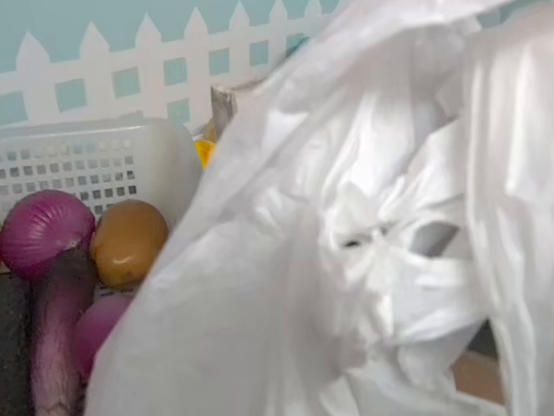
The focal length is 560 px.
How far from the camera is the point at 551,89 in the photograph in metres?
0.074

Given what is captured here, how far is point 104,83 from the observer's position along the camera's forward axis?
63.7 centimetres

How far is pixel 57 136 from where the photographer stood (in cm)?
52.2

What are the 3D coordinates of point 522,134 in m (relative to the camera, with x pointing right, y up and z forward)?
(0.035, 0.010, 0.074)

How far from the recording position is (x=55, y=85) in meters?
0.607

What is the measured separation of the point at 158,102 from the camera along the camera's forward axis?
2.253 ft

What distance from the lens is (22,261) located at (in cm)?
47.5

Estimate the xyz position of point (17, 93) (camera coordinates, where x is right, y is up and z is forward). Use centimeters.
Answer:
(-25.3, 10.9, 58.9)

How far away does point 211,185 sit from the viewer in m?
0.086

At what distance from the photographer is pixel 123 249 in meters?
0.481

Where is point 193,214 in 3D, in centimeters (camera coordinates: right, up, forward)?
(-1.2, 0.0, 8.7)

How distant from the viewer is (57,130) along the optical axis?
1.729 feet
